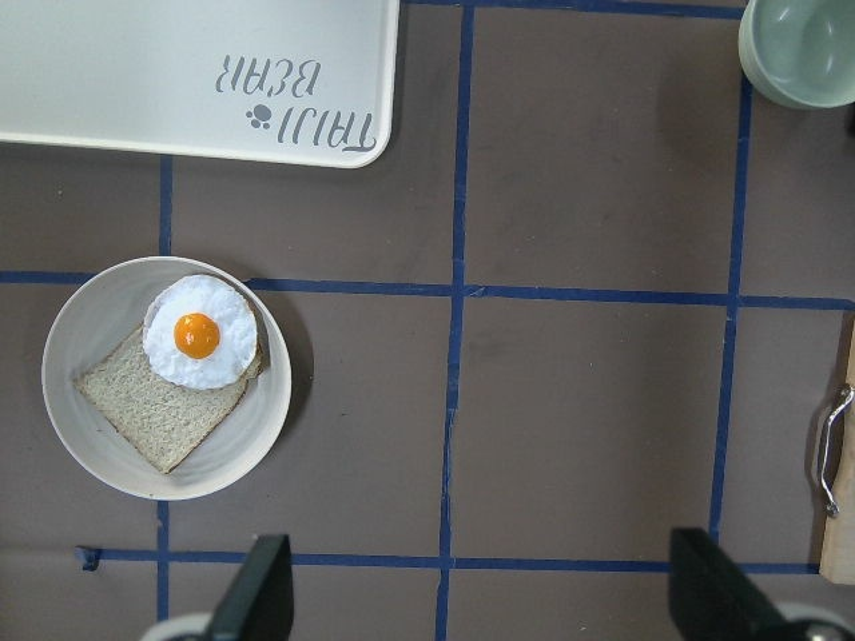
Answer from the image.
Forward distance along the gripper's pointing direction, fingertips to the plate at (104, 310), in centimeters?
35.1 centimeters
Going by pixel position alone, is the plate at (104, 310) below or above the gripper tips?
above
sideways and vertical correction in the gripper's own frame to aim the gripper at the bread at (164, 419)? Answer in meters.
0.231 meters left and 0.063 meters down
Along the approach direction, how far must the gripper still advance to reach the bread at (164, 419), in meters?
0.345 meters
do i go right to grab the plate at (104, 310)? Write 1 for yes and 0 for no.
0
